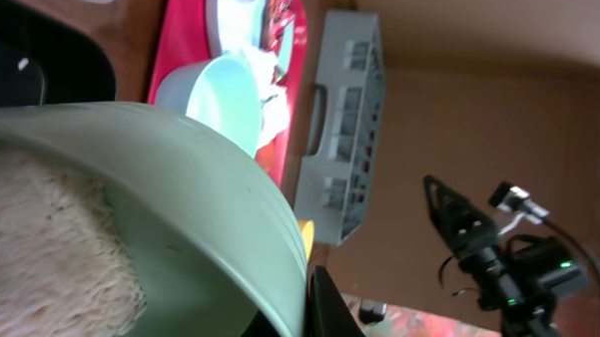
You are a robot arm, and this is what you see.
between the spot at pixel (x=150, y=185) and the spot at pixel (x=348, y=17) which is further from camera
The spot at pixel (x=348, y=17).

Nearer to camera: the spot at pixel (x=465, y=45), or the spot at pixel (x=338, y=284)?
The spot at pixel (x=465, y=45).

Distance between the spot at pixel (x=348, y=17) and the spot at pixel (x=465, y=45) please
14.0 in.

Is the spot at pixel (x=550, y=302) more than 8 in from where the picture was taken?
Yep.

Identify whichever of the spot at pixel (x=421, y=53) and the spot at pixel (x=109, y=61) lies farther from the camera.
The spot at pixel (x=421, y=53).

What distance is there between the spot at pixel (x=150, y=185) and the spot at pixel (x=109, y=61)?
5.9 in.

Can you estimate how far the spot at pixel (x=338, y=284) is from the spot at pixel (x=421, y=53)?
30.2 in.

